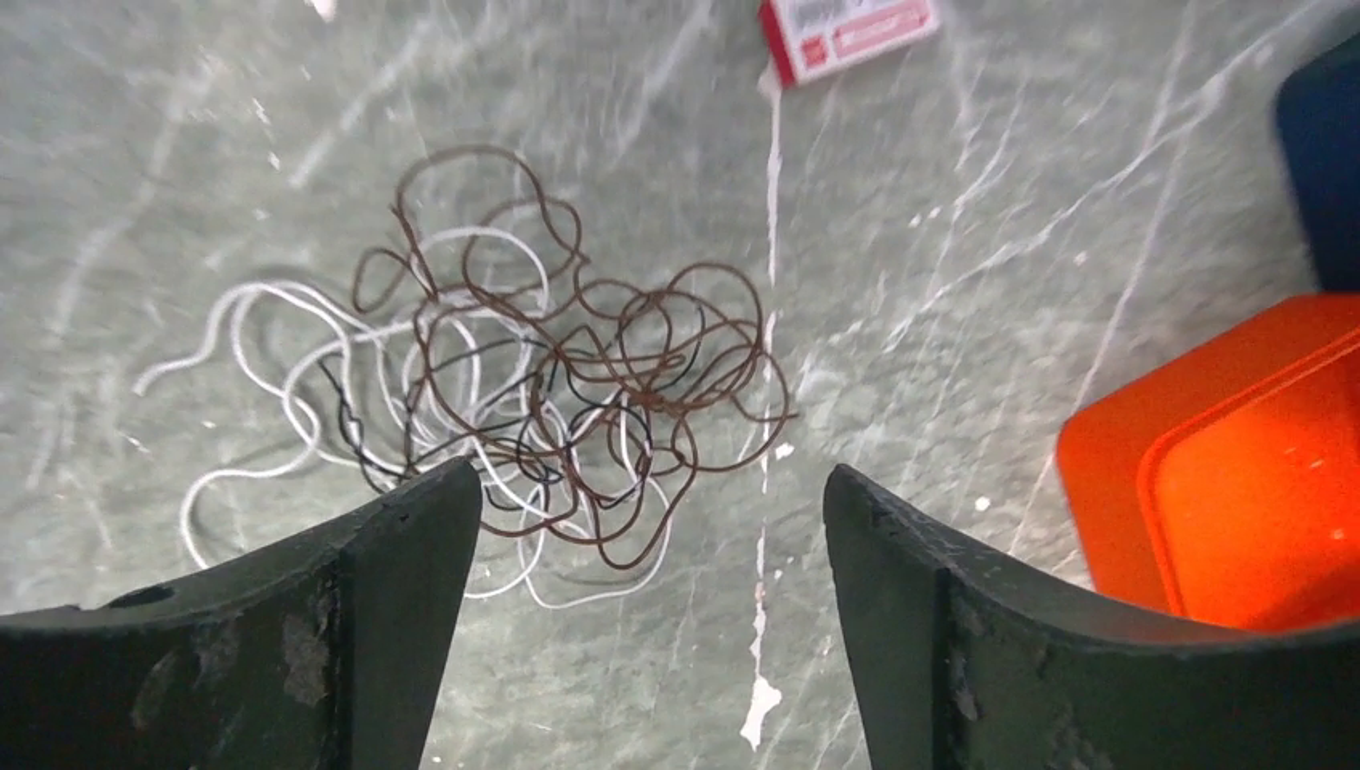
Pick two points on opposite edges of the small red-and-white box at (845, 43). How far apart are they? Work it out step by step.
Real span ≈ 6.1 cm
Endpoints: (769, 43), (911, 43)
Span in the image = 911 - 769 = 142 px
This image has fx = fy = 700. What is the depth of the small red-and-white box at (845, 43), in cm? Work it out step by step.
Distance from the camera = focal length × real span / span in the image = 700 × 6.1 / 142 = 30.1 cm
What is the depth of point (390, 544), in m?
0.102
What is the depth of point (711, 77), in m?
0.289
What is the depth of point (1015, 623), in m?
0.067
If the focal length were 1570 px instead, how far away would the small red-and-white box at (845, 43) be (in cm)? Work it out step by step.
Distance from the camera = focal length × real span / span in the image = 1570 × 6.1 / 142 = 67.4 cm
